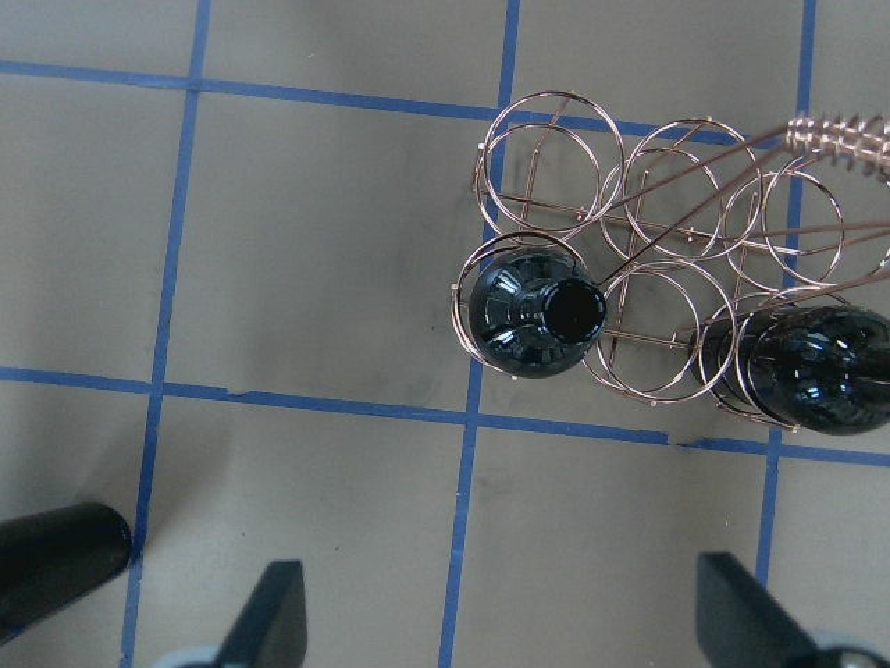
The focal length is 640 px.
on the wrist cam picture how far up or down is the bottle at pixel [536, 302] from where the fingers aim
Up by 62mm
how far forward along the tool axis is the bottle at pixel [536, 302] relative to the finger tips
Approx. 109mm
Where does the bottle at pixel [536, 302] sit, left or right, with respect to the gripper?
Right
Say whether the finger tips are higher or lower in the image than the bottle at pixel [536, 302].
Lower
